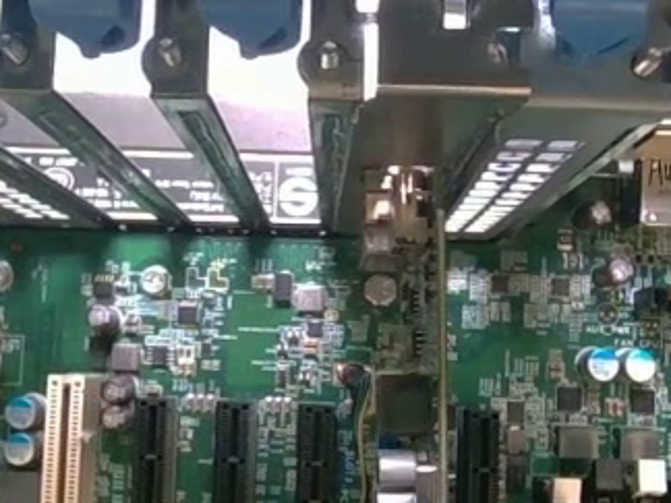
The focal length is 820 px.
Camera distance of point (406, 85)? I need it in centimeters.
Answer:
Somewhere near 10.5 cm.
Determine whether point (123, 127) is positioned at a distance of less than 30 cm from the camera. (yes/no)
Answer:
Yes
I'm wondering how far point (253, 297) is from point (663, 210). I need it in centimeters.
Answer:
Best guess: 10.4 cm.
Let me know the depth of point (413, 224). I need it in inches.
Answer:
Close to 6.2 in.
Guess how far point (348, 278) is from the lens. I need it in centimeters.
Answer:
Close to 21.4 cm.
